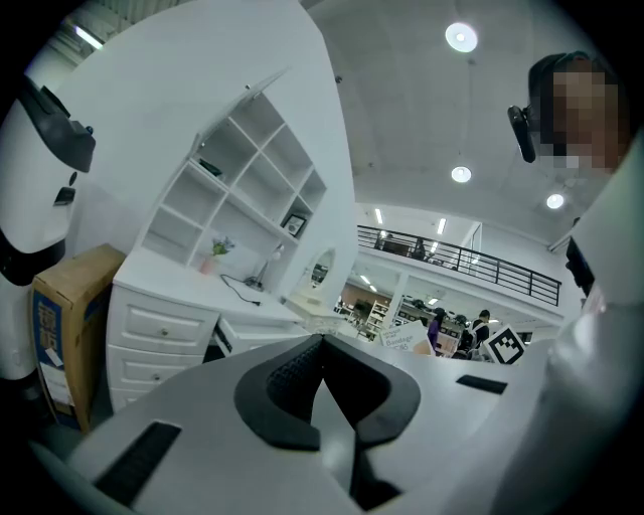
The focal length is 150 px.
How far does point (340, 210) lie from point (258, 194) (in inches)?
51.44

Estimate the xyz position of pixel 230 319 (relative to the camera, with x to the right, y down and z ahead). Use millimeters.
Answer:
(-389, 265, 582)

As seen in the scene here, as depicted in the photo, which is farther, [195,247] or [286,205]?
[286,205]

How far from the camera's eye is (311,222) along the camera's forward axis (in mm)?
1354

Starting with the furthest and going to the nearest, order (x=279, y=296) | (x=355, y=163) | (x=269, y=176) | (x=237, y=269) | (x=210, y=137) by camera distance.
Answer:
(x=355, y=163), (x=279, y=296), (x=237, y=269), (x=269, y=176), (x=210, y=137)

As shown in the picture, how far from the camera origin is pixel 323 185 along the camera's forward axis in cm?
136.5

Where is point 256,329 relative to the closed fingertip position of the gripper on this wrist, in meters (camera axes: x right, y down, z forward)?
(-0.367, 0.343, 0.659)

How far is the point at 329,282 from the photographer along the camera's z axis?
2384mm

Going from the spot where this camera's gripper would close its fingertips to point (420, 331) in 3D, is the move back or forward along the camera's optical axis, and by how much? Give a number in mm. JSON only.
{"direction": "forward", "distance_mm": 134}

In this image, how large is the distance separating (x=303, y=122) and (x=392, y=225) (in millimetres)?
5598

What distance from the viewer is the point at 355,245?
9.443 feet

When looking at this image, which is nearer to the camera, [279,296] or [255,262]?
[255,262]

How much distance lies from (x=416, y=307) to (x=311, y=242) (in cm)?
359.2

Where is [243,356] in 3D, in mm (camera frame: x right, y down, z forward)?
(-41, 53, 68)

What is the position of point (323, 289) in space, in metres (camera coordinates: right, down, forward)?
(0.047, 0.461, 2.260)

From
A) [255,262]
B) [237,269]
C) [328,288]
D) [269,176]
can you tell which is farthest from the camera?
[328,288]

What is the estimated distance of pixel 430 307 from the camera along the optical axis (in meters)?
3.616

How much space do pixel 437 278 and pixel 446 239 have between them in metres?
2.394

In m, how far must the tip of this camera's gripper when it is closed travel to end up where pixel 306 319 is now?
1.430

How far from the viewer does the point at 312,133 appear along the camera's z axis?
1318mm

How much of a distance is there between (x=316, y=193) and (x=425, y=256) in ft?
14.198

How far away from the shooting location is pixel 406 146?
3714 millimetres

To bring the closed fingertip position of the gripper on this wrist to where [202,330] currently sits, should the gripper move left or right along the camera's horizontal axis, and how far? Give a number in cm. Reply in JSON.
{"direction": "left", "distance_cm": 47.0}

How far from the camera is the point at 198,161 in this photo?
24.98 inches

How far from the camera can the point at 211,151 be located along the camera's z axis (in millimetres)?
724

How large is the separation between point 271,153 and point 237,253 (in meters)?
0.873

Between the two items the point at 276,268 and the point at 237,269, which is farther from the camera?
the point at 276,268
